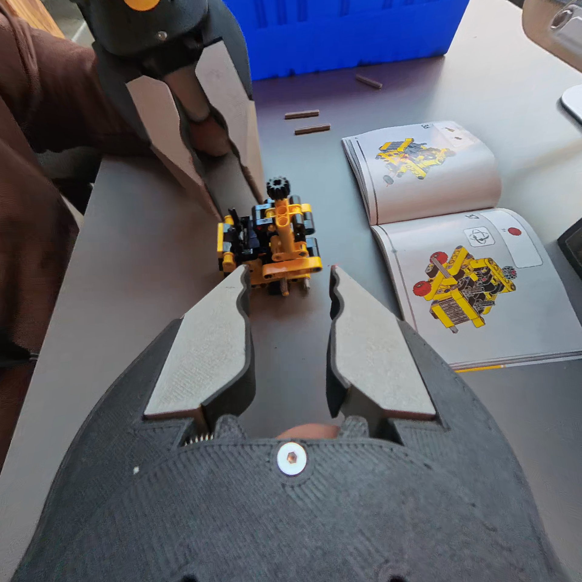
> please estimate depth for pixel 501,25
A rough figure will do.
The scene depth at pixel 501,25 is 33cm.
> What's the distance from my viewpoint to pixel 317,34? A rough figure will do.
In this image, the depth of pixel 317,34 is roughly 29cm.
> What's the camera depth reading for pixel 328,153? A rough figure will do.
The distance from the camera to pixel 328,153 is 25cm.
